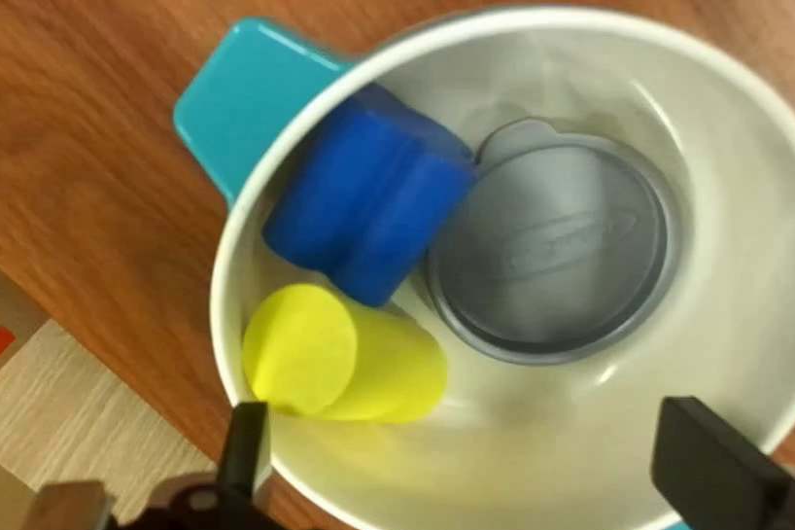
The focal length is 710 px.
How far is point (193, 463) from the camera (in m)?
0.28
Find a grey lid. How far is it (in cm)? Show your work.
Position in the image: (552, 254)
Edges: (502, 359), (612, 142)
Apparent span = √((612 − 502)² + (359 − 142)²) = 243 px
True span ≈ 6.4 cm
Depth = focal length × true span ÷ apparent span = 710 × 6.4 ÷ 243 = 18.7 cm
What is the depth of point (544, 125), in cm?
17.7
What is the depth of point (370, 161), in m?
0.14
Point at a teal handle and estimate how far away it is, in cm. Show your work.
Position in the image: (266, 71)
Edges: (196, 157), (298, 37)
Apparent span = √((298 − 196)² + (157 − 37)²) = 157 px
True span ≈ 3.0 cm
Depth = focal length × true span ÷ apparent span = 710 × 3.0 ÷ 157 = 13.6 cm
